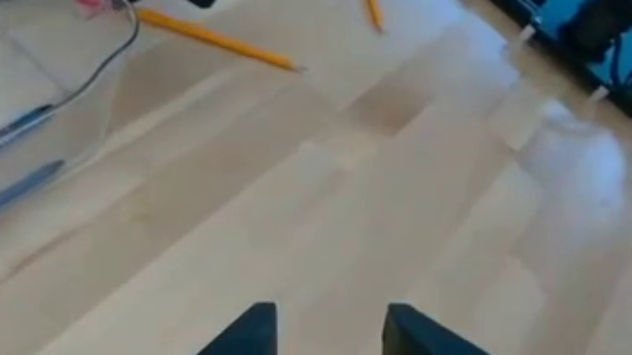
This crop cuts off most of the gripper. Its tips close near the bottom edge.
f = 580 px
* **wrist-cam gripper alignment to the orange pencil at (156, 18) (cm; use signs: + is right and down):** [-11.2, -6.3]
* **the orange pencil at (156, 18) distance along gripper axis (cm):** 42.5
